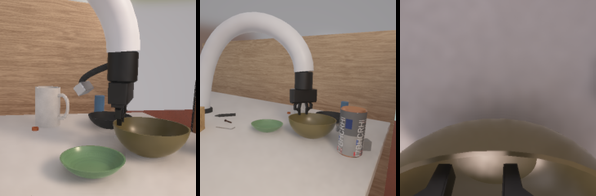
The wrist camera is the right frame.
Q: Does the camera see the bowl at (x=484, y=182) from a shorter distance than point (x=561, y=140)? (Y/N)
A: N
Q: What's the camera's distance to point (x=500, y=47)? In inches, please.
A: 4.8 inches or so.
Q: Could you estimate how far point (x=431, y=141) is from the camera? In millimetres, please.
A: Close to 101 millimetres.
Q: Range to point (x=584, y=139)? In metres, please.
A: It's about 0.165 metres away.
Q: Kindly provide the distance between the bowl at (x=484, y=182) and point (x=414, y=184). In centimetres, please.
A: Somewhere around 5.9 centimetres.
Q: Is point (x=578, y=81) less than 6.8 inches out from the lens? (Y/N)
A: Y
